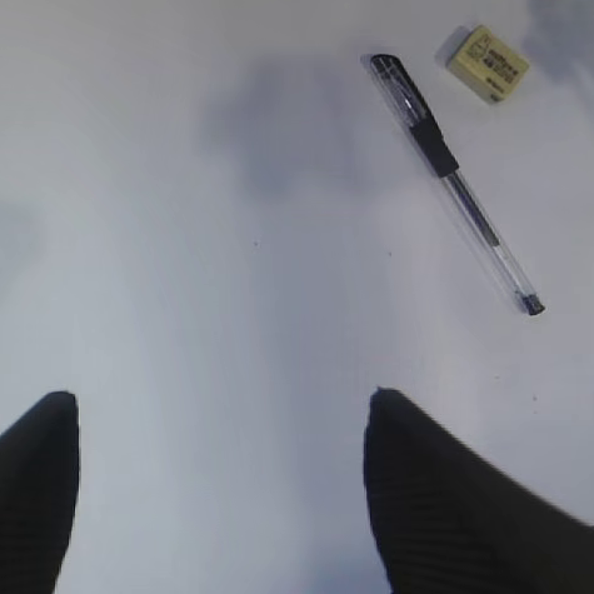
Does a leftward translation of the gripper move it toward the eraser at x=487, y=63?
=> Nope
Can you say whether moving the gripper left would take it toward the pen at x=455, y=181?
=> Nope
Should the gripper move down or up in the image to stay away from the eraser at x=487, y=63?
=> Down
